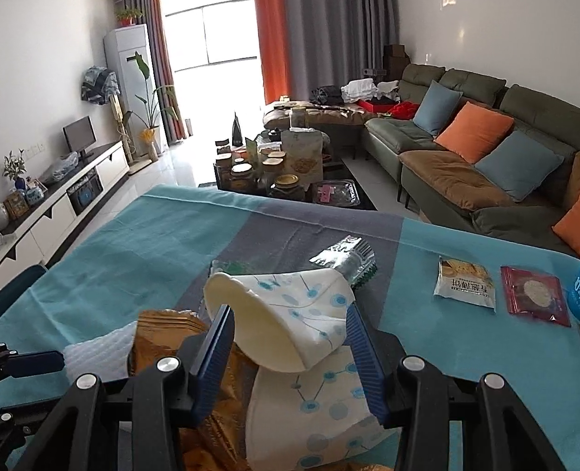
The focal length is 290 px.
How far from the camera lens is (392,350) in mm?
83

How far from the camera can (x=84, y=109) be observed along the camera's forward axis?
85.80 inches

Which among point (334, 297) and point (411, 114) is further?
point (411, 114)

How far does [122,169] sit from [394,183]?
8.316ft

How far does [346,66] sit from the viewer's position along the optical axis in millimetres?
3112

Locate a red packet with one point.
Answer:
(535, 296)

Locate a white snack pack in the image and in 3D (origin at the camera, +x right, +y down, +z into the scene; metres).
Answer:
(465, 286), at (0.154, 0.044, 0.212)

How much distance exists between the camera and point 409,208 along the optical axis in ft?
5.366

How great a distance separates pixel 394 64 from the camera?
9.048 feet

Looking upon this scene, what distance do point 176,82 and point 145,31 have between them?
86.5 cm

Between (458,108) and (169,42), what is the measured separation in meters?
3.491

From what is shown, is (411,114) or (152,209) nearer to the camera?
(152,209)

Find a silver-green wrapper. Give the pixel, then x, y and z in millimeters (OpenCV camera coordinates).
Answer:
[347, 259], at (42, 17, 204)

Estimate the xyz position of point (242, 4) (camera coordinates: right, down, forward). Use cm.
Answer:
(-60.3, -293.3, 267.9)

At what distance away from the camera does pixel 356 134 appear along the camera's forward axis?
224.2cm

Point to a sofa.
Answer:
(449,178)

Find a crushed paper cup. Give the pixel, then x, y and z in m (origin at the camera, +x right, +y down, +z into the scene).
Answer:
[287, 314], at (-0.001, 0.039, 0.137)

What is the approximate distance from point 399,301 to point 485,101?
1.931 metres

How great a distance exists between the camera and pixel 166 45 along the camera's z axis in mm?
2743

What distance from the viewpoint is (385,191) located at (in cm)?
188.0

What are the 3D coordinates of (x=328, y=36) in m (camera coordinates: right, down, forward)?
(0.481, -2.476, 2.887)

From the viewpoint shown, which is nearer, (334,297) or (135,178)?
(334,297)
